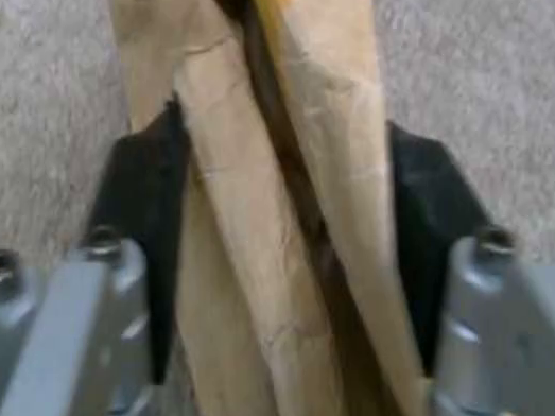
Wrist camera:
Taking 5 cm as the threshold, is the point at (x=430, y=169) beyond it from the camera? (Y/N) Y
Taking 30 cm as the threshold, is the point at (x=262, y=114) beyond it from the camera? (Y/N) N
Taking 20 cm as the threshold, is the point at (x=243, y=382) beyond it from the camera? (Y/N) N
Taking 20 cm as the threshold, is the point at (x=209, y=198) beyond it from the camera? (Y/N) N
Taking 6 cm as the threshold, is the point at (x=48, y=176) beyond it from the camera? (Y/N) Y
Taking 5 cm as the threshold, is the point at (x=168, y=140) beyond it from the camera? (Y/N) Y
